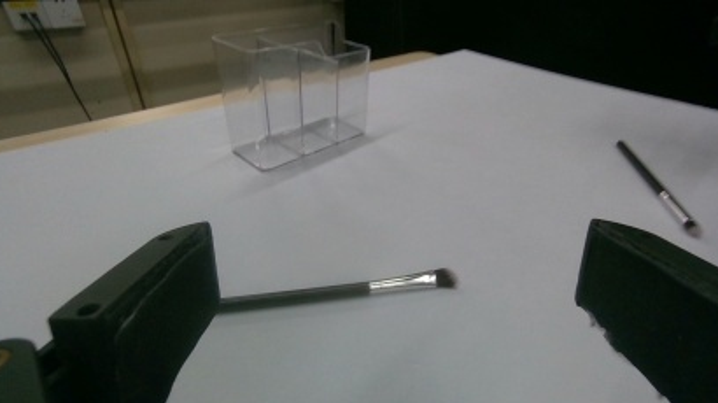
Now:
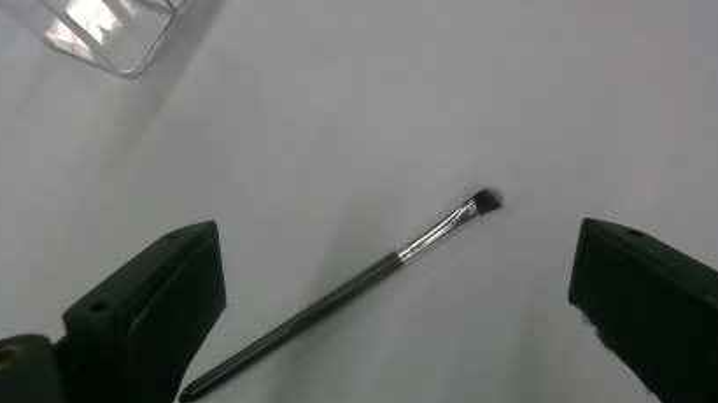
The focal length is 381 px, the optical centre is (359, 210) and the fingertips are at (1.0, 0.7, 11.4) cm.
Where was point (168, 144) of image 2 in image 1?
[262, 201]
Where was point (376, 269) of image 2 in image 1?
[349, 286]
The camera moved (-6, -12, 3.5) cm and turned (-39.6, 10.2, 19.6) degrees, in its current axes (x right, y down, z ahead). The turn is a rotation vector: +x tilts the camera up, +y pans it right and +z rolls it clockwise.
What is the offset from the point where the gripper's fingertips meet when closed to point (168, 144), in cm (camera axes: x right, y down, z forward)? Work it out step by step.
Match in image 1: (262, 201)
Lens distortion: small
Corrected for the turn = (262, 201) rotated by (39.6, -10.2, -19.6) degrees = (91, -59)
Disparity in y = -59 - 144 = -203 px
Pixels from centre = -59 - 210 = -269 px
Depth = (focal length * move down - pixels from centre * move ahead) / disparity = (381 * (-12) - (-269) * 3.5) / (-203) = (-4572 - (-941.5)) / (-203) = -3630.5 / (-203) = 17.9 cm
Right of the camera = (x - centre x) * depth / focal length = (168 - 359) * 17.9 / 381 = -9.0 cm
Down from the camera = (y - centre y) * depth / focal length = (144 - 210) * 17.9 / 381 = -3.1 cm
Offset = (right, down, depth) - fingertips = (-9.0, -3.1, 17.9) - (1.0, 0.7, 11.4) = (-10.0, -3.8, 6.5) cm
Between the fingers? no
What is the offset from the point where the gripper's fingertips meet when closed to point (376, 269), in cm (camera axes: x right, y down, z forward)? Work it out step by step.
Match in image 1: (349, 286)
Lens distortion: small
Corrected for the turn = (349, 286) rotated by (39.6, -10.2, -19.6) degrees = (253, 21)
Disparity in y = 21 - 269 = -248 px
Pixels from centre = 21 - 210 = -189 px
Depth = (focal length * move down - pixels from centre * move ahead) / disparity = (381 * (-12) - (-189) * 3.5) / (-248) = (-4572 - (-661.5)) / (-248) = -3910.5 / (-248) = 15.8 cm
Right of the camera = (x - centre x) * depth / focal length = (376 - 359) * 15.8 / 381 = 0.7 cm
Down from the camera = (y - centre y) * depth / focal length = (269 - 210) * 15.8 / 381 = 2.4 cm
Offset = (right, down, depth) - fingertips = (0.7, 2.4, 15.8) - (1.0, 0.7, 11.4) = (-0.3, 1.7, 4.4) cm
Between the fingers? no
